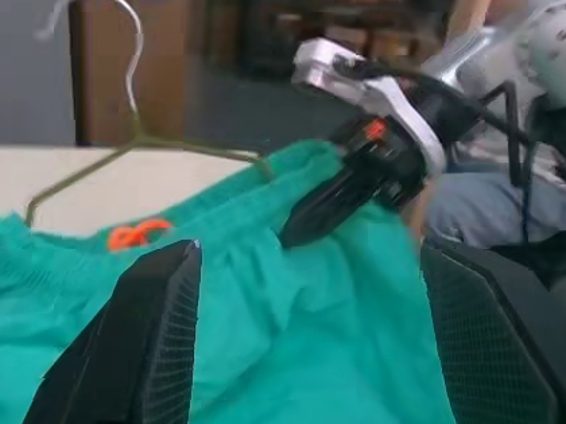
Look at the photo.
point <134, 354>/point <271, 252> farther from lens: point <271, 252>
depth at point <345, 166>: 0.332 meters
point <15, 229> depth estimate: 0.348 meters
distance point <345, 166> to point <134, 354>: 0.275 meters
true distance point <329, 63> to point <15, 229>: 0.231 meters
